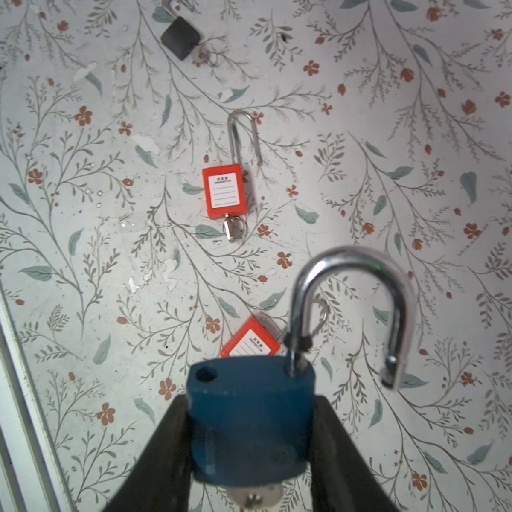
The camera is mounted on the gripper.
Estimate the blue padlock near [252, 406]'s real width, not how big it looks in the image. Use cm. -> 3.4cm
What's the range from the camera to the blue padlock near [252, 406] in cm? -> 7.9cm
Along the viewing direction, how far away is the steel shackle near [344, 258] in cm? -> 7.3cm
